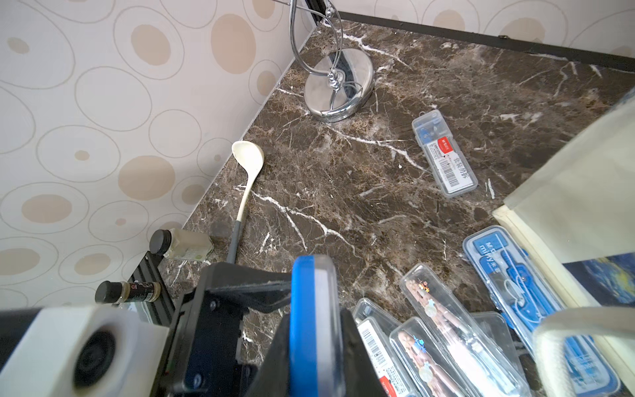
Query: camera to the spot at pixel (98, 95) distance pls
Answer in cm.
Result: 37.7 cm.
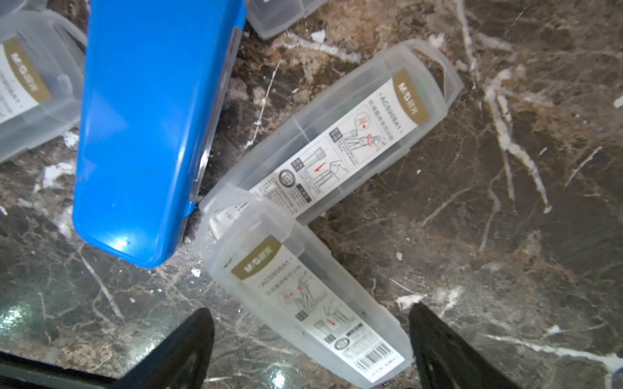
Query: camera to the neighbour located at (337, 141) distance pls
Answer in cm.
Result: 10.3 cm.
